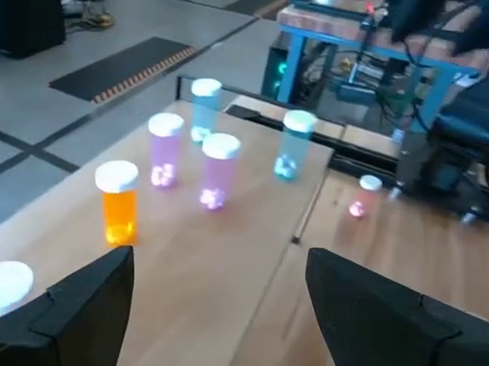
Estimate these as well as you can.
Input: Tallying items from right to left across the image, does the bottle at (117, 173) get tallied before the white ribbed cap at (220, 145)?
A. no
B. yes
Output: A
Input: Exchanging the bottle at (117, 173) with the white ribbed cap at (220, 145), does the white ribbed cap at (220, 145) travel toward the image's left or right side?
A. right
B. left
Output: B
